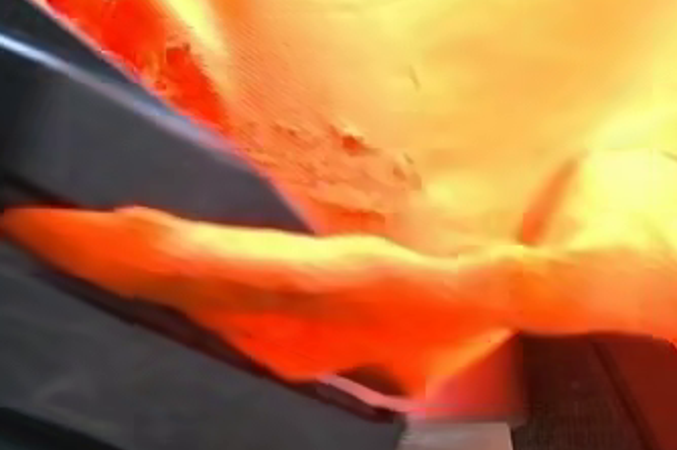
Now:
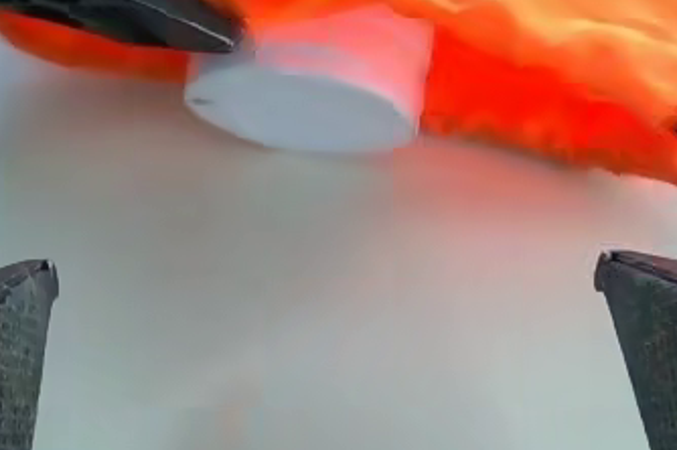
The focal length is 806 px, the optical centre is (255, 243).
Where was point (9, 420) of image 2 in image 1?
on the gripper
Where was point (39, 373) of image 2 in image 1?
on the gripper
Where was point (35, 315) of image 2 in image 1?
on the gripper
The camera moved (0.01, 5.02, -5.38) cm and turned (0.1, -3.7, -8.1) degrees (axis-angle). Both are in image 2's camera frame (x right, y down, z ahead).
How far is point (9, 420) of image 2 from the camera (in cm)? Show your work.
Match in image 1: it moves with the camera, so can't triangulate
Depth by eye ≈ 8.2 cm
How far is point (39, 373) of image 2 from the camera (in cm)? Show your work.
Match in image 1: it moves with the camera, so can't triangulate
Depth by eye ≈ 9.4 cm
